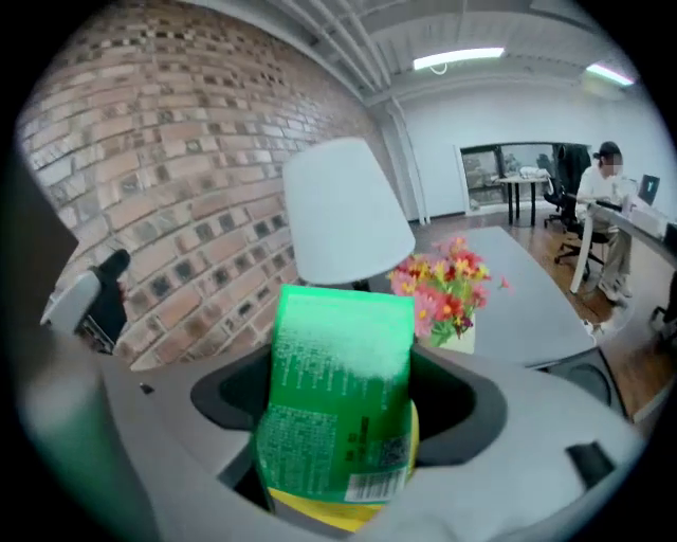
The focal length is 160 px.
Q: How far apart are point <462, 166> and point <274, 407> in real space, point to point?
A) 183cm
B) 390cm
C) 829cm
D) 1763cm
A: B) 390cm
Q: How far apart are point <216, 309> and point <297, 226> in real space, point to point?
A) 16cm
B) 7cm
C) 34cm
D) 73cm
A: C) 34cm
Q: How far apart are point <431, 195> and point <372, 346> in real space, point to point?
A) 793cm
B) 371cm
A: B) 371cm
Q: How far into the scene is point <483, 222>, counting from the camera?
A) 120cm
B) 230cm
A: B) 230cm
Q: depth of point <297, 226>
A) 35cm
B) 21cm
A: B) 21cm
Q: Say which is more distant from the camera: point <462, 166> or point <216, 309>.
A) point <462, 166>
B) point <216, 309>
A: A) point <462, 166>
